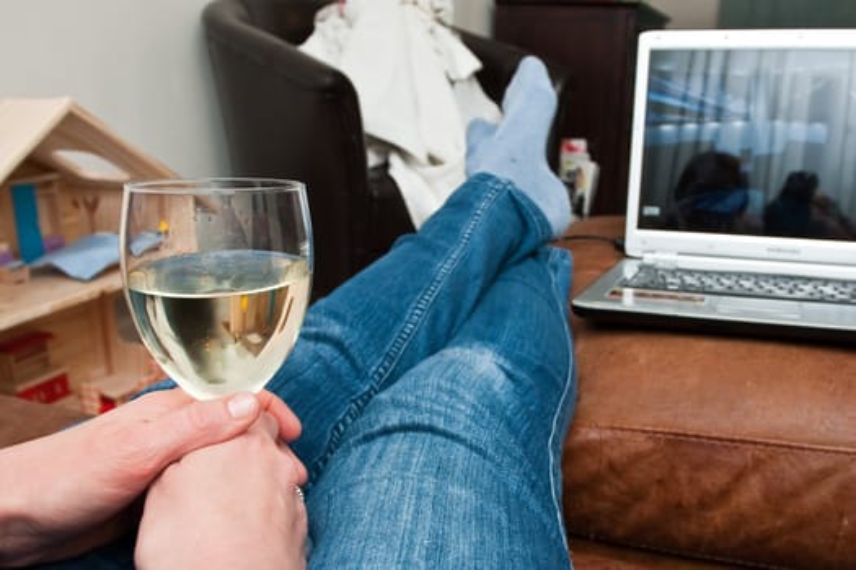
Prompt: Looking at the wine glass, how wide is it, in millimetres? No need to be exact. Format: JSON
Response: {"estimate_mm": 71}

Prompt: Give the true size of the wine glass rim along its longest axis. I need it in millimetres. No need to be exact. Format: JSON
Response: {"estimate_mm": 70}

